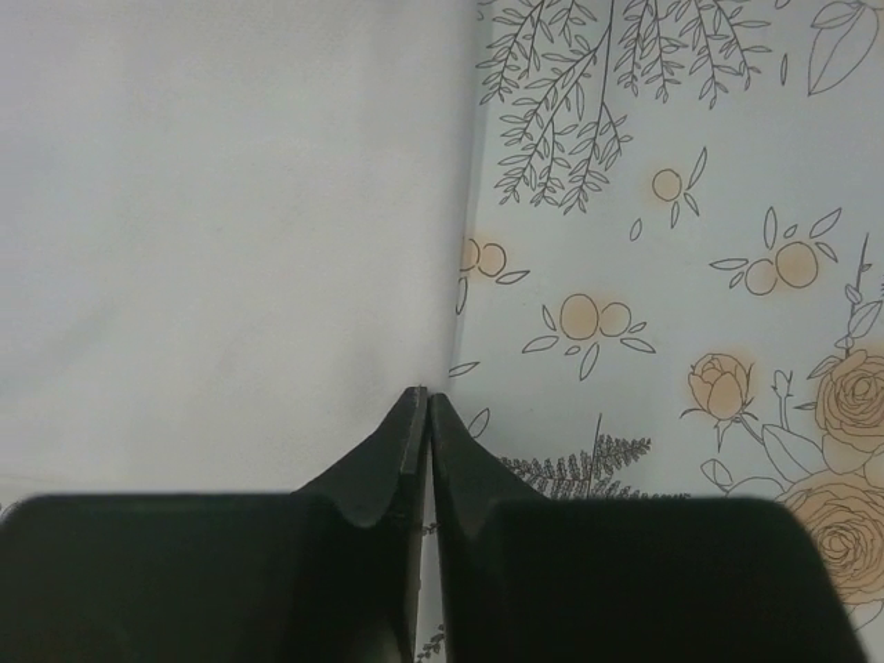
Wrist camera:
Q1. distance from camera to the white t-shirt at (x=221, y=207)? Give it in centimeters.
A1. Approximately 15.3cm.

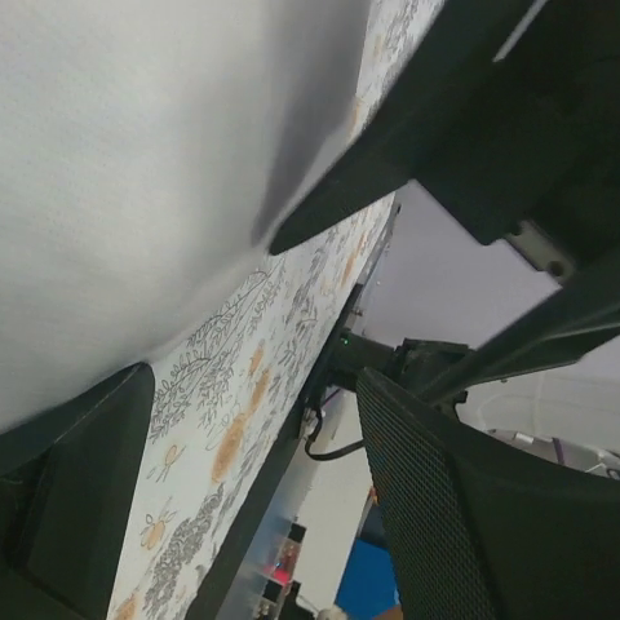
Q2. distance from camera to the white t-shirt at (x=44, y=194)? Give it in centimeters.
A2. Approximately 9.3cm.

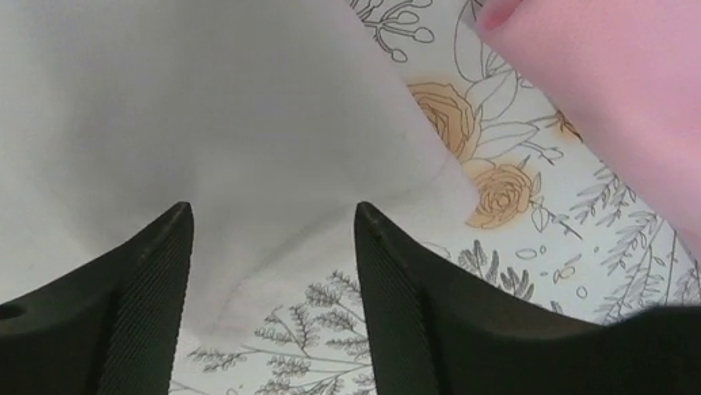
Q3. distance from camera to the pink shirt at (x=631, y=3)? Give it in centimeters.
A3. Approximately 12.4cm.

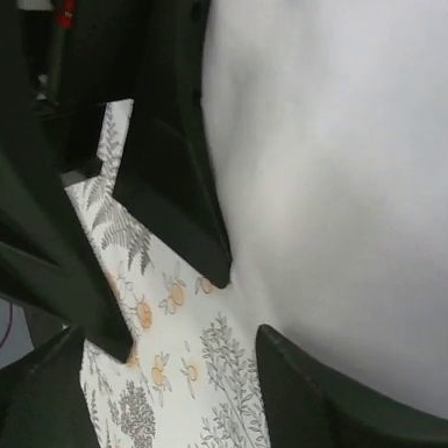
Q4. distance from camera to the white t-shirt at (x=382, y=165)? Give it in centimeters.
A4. Approximately 13.8cm.

